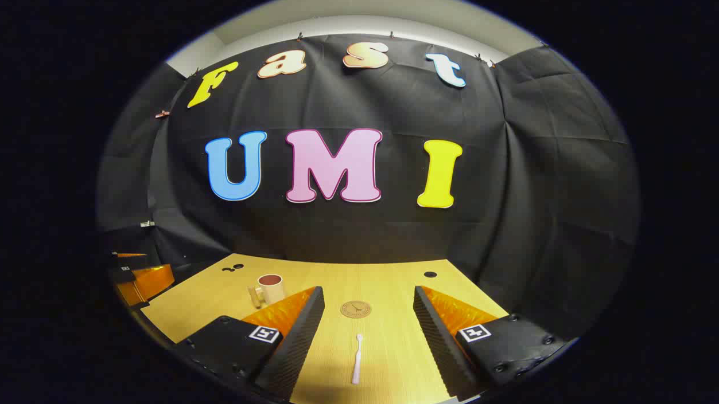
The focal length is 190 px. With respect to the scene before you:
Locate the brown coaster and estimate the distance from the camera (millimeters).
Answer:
(356, 309), 453 millimeters

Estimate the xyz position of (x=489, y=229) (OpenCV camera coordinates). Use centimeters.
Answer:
(65.3, 15.0, 74.9)

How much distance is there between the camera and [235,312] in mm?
372

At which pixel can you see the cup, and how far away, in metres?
(269, 288), 0.404 metres

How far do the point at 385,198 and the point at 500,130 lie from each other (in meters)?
0.736

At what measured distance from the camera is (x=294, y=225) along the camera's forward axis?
72.9 cm

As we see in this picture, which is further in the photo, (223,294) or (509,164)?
(509,164)

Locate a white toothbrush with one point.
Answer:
[357, 360]

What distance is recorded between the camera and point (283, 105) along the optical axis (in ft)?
2.013

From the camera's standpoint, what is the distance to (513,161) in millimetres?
652

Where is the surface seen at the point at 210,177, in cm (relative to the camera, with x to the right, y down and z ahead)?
(-67.7, -13.3, 62.8)

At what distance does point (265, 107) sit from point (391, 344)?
0.999 m

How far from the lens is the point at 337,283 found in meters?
0.600

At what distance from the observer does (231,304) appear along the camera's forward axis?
408mm

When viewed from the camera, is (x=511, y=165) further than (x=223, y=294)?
Yes

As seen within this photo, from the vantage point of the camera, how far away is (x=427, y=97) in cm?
63.7

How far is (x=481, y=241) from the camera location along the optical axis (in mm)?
758

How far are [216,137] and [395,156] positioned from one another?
2.601 feet

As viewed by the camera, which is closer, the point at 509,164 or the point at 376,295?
the point at 376,295

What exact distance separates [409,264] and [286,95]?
0.978m
